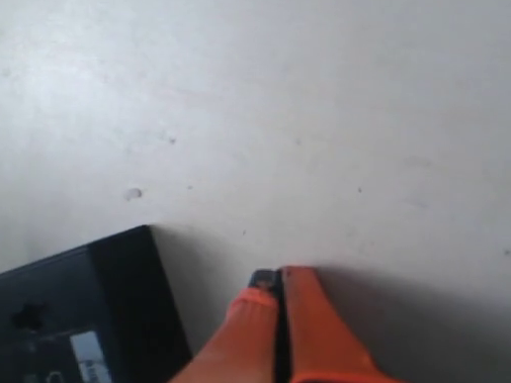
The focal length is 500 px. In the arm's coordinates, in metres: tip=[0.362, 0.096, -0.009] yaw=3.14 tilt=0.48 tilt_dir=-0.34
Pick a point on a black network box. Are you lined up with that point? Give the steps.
Black network box: at (79, 331)
Spot straight below the gripper: (295, 294)
Gap right in the picture ≈ -0.043 m
Gap up in the picture ≈ -0.006 m
Picture right, in the arm's axes = (cos(yaw), sin(yaw)) = (cos(3.14), sin(3.14)) = (-1.000, 0.002)
Picture up, in the arm's axes = (-sin(yaw), cos(yaw)) = (-0.002, -1.000)
Move = gap right × picture right + gap up × picture up = -0.043 × (-1.000, 0.002) + (-0.006) × (-0.002, -1.000) = (0.043, 0.006) m
Goal = tip + move = (0.362, 0.096) + (0.043, 0.006) = (0.405, 0.102) m
Distance to move = √(0.043² + 0.006²) = 0.043 m
Lined up (within 0.02 m)? 0.043 ≥ 0.02, so no
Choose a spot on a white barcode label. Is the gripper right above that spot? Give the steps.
White barcode label: at (95, 374)
Spot straight below the gripper: (295, 294)
Gap right in the picture ≈ -0.038 m
Gap up in the picture ≈ -0.016 m
Picture right, in the arm's axes = (cos(yaw), sin(yaw)) = (cos(3.14), sin(3.14)) = (-1.000, 0.002)
Picture up, in the arm's axes = (-sin(yaw), cos(yaw)) = (-0.002, -1.000)
Move = gap right × picture right + gap up × picture up = -0.038 × (-1.000, 0.002) + (-0.016) × (-0.002, -1.000) = (0.038, 0.016) m
Goal = tip + move = (0.362, 0.096) + (0.038, 0.016) = (0.400, 0.112) m
Distance to move = √(0.038² + 0.016²) = 0.041 m
Lined up (within 0.02 m)? 0.041 ≥ 0.02, so no
